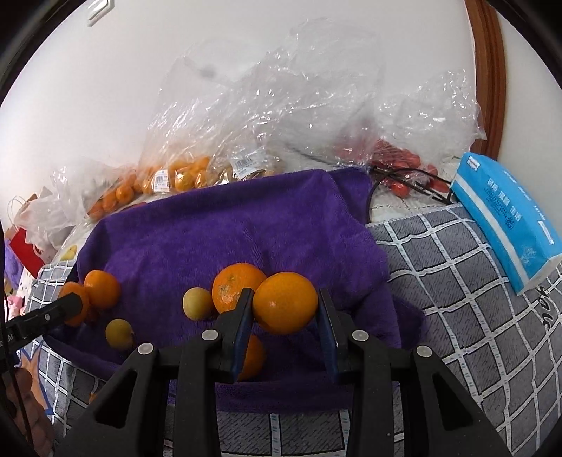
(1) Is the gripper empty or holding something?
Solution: Holding something
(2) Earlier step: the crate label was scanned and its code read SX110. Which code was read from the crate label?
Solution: SX110
(3) How far is the checked cloth at x=467, y=288 from where the picture was taken in cm? Reply in plain English.
Solution: Depth: 12.7 centimeters.
(4) Which is closer to where the photo was taken from, the surface at x=293, y=56 or the surface at x=244, y=188? Reply in plain English.
Solution: The surface at x=293, y=56 is nearer.
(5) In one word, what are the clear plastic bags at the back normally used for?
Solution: Storage
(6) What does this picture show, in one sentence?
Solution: A dark gripper holds an orange above a purple fabric-lined bin with more fruit in it, on a checked cloth with plastic bags of produce behind.
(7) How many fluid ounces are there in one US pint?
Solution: 16 fluid ounces
